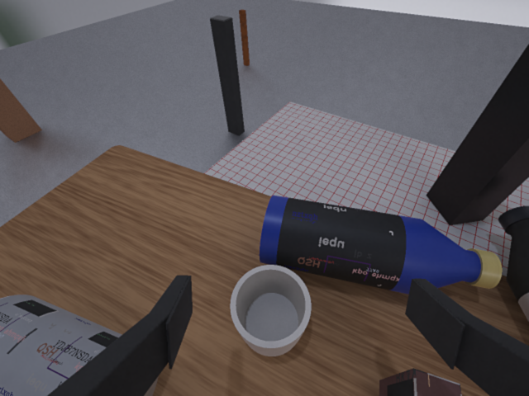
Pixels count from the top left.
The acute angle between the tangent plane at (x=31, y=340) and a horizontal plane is 20°.
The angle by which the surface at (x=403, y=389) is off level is 90°.
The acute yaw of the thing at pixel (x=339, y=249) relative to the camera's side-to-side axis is 14°.
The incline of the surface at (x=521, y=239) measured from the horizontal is 74°.
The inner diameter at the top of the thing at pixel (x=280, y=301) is 5 centimeters.
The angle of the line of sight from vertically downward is 41°.
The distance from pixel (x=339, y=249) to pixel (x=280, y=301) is 7 centimeters.
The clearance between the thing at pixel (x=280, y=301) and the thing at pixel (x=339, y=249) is 1 centimeter.
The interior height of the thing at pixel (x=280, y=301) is 4 centimeters.
